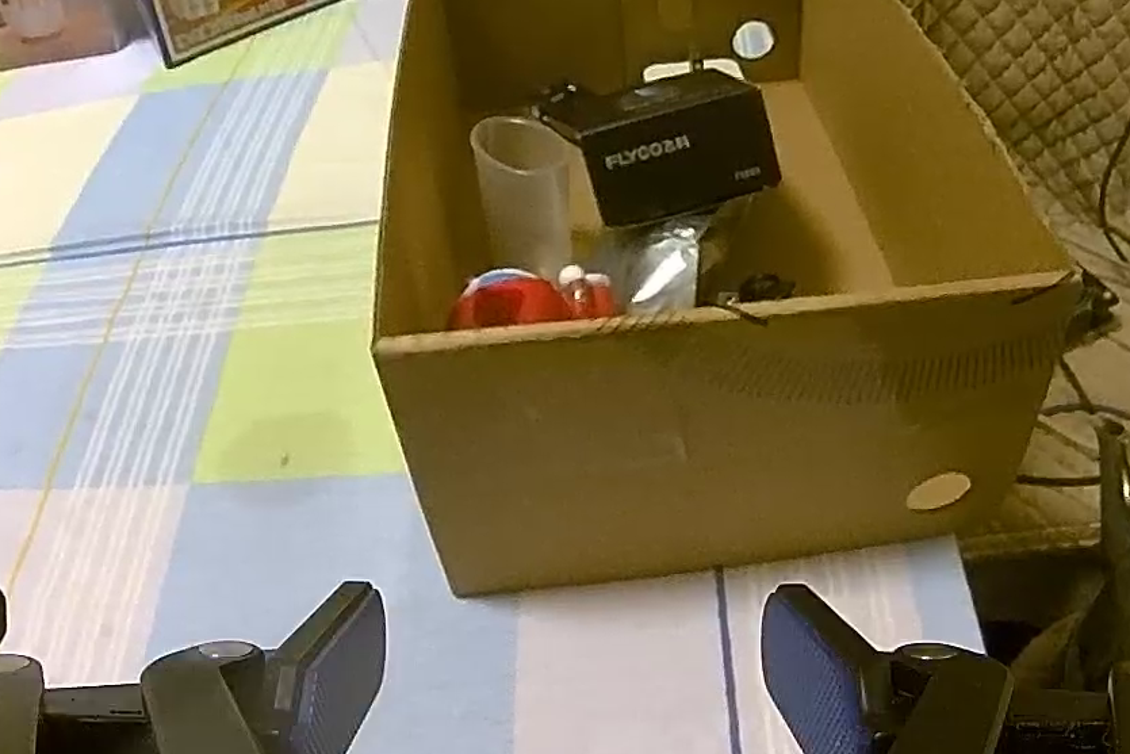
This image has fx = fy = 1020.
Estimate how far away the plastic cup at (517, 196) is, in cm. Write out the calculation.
Actual size ≈ 4.0 cm
Edge pixels: (481, 195), (570, 199)
Size in pixels = √((570 − 481)² + (199 − 195)²) = 89 px
Depth = focal length × actual size ÷ size in pixels = 1020 × 4.0 ÷ 89 = 45.8 cm
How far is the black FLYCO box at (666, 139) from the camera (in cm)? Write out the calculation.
Actual size ≈ 7.8 cm
Edge pixels: (585, 160), (766, 115)
Size in pixels = √((766 − 585)² + (160 − 115)²) = 187 px
Depth = focal length × actual size ÷ size in pixels = 1020 × 7.8 ÷ 187 = 42.5 cm
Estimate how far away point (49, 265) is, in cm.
54.2
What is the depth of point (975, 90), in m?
0.894
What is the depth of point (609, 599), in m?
0.367
